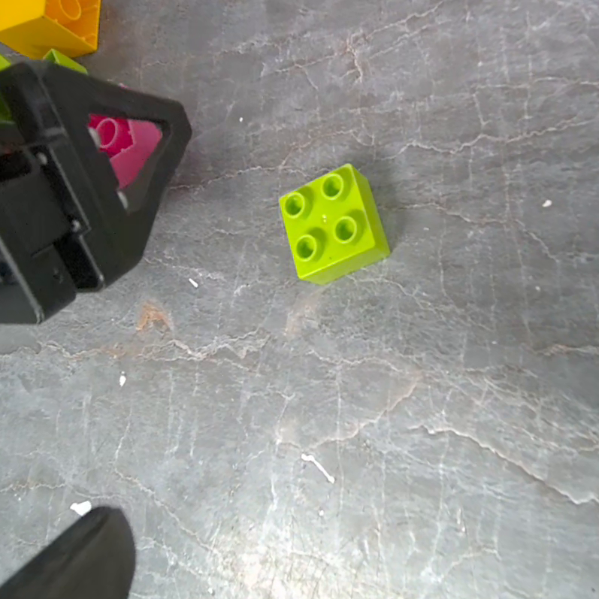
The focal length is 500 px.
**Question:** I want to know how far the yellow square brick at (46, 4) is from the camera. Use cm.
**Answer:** 24.6 cm.

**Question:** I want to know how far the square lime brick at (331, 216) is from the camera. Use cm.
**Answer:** 18.4 cm.

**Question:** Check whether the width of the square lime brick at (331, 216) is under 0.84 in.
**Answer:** No.

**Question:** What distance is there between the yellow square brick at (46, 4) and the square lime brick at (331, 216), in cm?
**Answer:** 18.5 cm.

